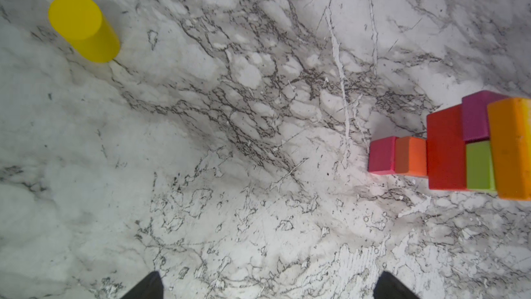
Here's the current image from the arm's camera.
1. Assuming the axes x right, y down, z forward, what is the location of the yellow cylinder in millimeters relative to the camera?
(-125, -85, 143)
